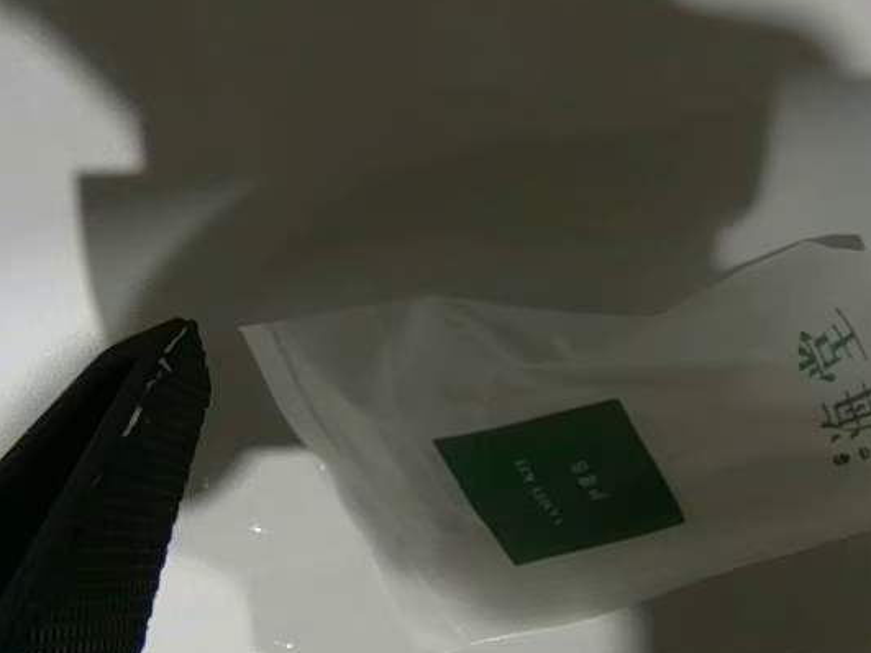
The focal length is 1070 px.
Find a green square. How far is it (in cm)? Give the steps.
Position in the image: (556, 473)
Edges: (471, 504), (651, 460)
Span in pixels = sqrt((651 - 471)**2 + (504 - 460)**2) = 185 px
Physical span ~ 2.7 cm
Depth = focal length * physical span / span in pixels = 1070 * 2.7 / 185 = 15.6 cm
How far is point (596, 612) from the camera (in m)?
0.17
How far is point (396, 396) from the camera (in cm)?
14.6
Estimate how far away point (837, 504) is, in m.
0.15
